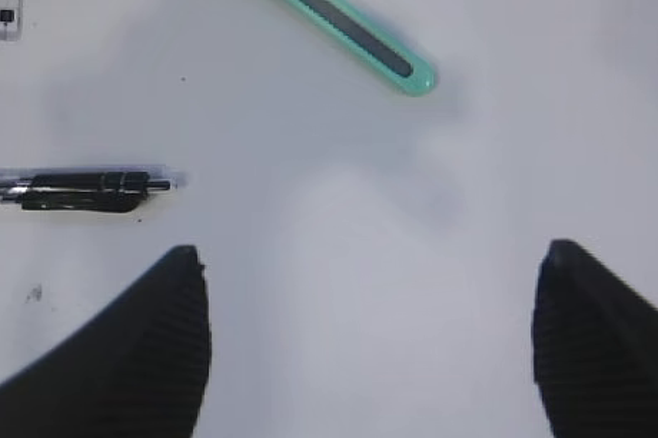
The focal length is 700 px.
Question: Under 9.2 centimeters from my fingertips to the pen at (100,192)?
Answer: no

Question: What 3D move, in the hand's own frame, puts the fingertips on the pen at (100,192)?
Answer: 10.2 centimeters to the left, 6.7 centimeters down, 14.1 centimeters forward

